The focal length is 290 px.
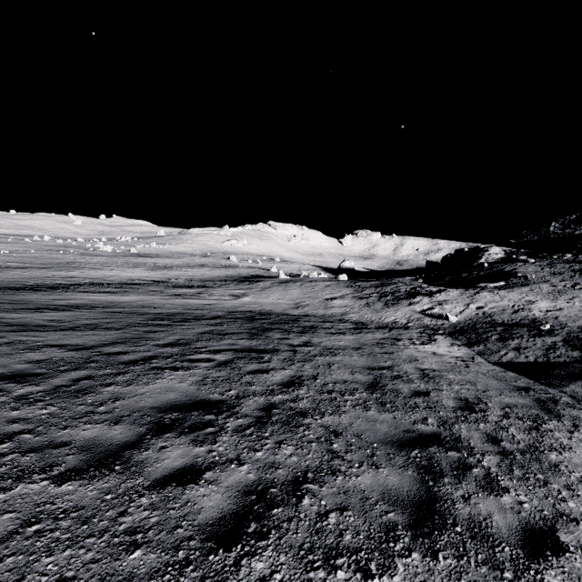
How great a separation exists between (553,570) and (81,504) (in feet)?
15.8

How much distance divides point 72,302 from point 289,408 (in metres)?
16.7

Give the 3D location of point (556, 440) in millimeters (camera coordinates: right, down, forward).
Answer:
(5021, 2833, 5512)

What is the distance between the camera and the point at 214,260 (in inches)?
2837

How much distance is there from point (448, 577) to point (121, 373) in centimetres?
683

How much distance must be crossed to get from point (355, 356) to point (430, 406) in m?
3.75

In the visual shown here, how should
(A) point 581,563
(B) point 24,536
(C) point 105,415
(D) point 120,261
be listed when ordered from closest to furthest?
(B) point 24,536, (A) point 581,563, (C) point 105,415, (D) point 120,261

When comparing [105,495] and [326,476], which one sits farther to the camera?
[326,476]

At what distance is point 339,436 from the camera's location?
492cm

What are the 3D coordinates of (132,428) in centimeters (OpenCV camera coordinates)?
(-252, 219, 463)

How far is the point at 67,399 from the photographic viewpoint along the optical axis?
5355 mm

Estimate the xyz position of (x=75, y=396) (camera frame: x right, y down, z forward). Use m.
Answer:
(-4.07, 2.00, 5.48)

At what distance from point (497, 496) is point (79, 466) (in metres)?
5.39

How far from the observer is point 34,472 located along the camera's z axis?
3.52 meters

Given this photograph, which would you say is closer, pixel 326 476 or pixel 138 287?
pixel 326 476

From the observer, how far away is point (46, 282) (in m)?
24.2

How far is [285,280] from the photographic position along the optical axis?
122 feet

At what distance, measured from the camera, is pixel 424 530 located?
10.3 ft

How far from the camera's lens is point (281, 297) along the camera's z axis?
25.9m

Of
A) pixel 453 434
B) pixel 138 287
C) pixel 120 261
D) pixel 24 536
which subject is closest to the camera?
pixel 24 536

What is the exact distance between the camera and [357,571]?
2643mm

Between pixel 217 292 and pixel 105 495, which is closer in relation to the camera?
pixel 105 495

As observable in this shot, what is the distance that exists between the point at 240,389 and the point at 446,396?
505cm
